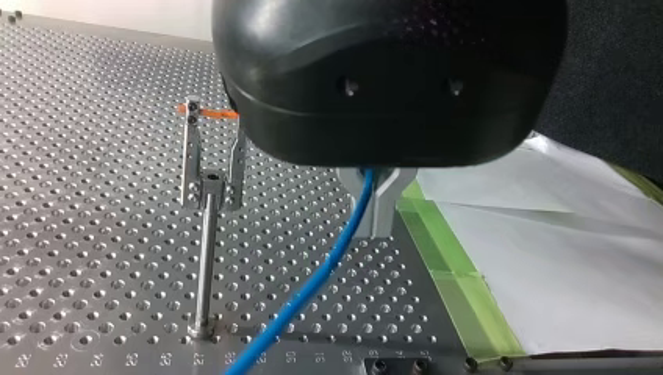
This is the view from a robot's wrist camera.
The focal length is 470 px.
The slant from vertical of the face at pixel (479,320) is 89 degrees.
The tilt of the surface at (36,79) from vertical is 90 degrees.
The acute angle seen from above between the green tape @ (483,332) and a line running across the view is 80 degrees.
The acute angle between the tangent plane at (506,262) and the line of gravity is 88 degrees.
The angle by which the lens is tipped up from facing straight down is 59 degrees.
